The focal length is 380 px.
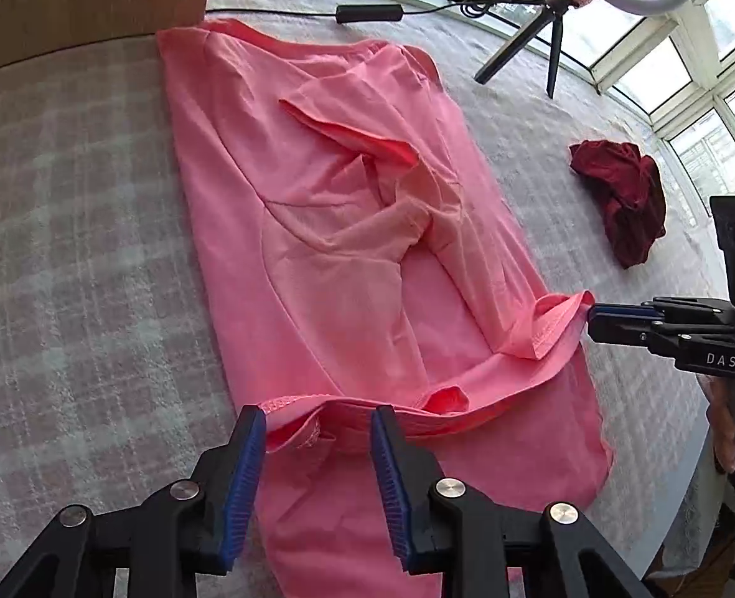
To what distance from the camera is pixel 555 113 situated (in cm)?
47.7

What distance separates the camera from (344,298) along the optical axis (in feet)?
0.60

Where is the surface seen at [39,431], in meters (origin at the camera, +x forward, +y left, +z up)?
(0.110, 0.139, -0.057)

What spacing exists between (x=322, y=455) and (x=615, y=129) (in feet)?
2.91

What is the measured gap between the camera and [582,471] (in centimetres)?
21.9

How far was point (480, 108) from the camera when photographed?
35.9 centimetres

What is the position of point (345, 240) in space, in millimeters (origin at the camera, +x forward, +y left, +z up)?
(192, 11, 30)

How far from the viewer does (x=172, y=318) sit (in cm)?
15.7

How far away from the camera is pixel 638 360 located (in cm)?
33.7

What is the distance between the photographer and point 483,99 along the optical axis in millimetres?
372

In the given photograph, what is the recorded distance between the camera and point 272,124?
0.687ft

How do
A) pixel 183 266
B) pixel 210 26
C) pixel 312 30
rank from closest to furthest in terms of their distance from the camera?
pixel 183 266, pixel 210 26, pixel 312 30

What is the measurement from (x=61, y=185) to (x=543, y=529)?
24.6 cm

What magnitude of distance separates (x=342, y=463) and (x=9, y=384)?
0.526ft

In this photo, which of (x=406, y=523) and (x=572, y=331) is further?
(x=572, y=331)

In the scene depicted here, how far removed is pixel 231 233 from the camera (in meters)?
0.17

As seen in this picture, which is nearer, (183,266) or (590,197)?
(183,266)

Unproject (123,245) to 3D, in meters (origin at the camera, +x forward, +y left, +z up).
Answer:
(0.158, 0.118, 0.027)

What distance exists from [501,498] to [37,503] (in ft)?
0.79

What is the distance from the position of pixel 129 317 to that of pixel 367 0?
1.500 ft

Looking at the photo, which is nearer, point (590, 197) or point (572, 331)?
point (572, 331)

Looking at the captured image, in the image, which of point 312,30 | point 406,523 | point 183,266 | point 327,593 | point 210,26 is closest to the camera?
point 406,523

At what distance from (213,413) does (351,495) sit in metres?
0.07
